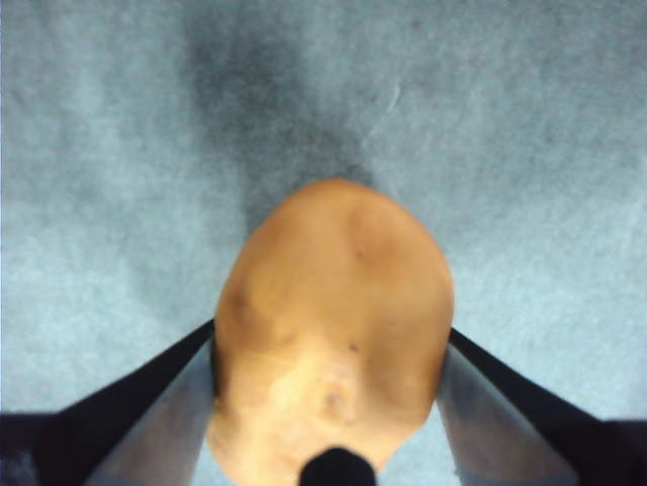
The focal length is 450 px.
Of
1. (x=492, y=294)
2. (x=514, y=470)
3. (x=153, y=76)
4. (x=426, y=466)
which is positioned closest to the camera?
(x=514, y=470)

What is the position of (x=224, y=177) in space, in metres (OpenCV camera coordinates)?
(-0.032, -0.019, 0.138)

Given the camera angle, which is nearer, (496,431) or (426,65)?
(496,431)

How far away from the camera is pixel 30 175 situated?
134 millimetres

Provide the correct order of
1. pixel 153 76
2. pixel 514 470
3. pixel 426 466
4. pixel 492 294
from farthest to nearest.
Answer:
1. pixel 426 466
2. pixel 492 294
3. pixel 153 76
4. pixel 514 470

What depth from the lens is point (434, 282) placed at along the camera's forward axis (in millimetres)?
104

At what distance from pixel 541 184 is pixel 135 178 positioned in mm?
125

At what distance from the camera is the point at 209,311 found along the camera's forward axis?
159 millimetres

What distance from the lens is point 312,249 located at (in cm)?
9.9

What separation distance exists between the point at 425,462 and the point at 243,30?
0.18 m

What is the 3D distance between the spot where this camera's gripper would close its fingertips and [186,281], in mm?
54

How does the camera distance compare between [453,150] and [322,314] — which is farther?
[453,150]

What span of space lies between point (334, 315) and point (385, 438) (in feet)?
0.10

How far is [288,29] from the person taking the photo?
0.12 meters

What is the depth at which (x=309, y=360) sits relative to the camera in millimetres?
94

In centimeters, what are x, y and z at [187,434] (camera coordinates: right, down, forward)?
(-3.2, 4.3, 10.1)

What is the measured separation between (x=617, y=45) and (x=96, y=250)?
166mm

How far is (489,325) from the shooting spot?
16.9 cm

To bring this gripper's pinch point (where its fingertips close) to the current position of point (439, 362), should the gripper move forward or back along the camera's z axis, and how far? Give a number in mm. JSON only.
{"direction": "back", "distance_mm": 27}

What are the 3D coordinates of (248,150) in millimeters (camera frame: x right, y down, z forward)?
(-25, -27, 134)

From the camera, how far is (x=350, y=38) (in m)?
0.12

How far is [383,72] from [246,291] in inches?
2.82

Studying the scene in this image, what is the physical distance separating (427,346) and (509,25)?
88 millimetres

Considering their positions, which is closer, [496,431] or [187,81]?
[496,431]

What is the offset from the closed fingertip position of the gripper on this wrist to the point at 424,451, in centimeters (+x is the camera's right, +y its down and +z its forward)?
(4.0, 6.5, 6.4)

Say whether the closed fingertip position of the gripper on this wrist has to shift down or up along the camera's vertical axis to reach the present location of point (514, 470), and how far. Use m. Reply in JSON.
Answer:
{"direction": "down", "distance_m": 0.017}

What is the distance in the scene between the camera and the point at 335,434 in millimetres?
98
